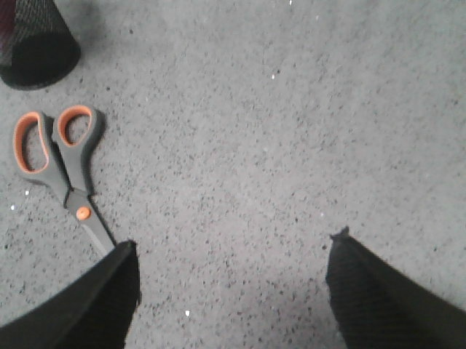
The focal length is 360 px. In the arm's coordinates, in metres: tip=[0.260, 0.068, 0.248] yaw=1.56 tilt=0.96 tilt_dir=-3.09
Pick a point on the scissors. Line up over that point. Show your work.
Scissors: pixel (62, 163)
Where the gripper would land: (260, 334)
Error right in the image: about -0.155 m
Error up in the image: about 0.135 m
Image right, in the arm's axes = (cos(yaw), sin(yaw)) = (cos(1.56), sin(1.56)) = (0.011, 1.000)
Image up, in the arm's axes = (-sin(yaw), cos(yaw)) = (-1.000, 0.011)
Move = error right * image right + error up * image up = -0.155 * (0.011, 1.000) + 0.135 * (-1.000, 0.011) = (-0.137, -0.154) m
New position = tip + move = (0.260, 0.068) + (-0.137, -0.154) = (0.123, -0.086) m
Distance to move = sqrt((-0.137)^2 + (-0.154)^2) = 0.206 m
Lined up before moving (within 0.02 m)? 0.206 >= 0.02, so no
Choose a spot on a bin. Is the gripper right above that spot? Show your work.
Bin: pixel (36, 43)
Where the gripper would land: (260, 334)
Error right in the image: about -0.188 m
Error up in the image: about 0.249 m
Image right, in the arm's axes = (cos(yaw), sin(yaw)) = (cos(1.56), sin(1.56)) = (0.011, 1.000)
Image up, in the arm's axes = (-sin(yaw), cos(yaw)) = (-1.000, 0.011)
Move = error right * image right + error up * image up = -0.188 * (0.011, 1.000) + 0.249 * (-1.000, 0.011) = (-0.251, -0.185) m
New position = tip + move = (0.260, 0.068) + (-0.251, -0.185) = (0.009, -0.117) m
Distance to move = sqrt((-0.251)^2 + (-0.185)^2) = 0.312 m
Lined up (within 0.02 m)? 0.312 >= 0.02, so no
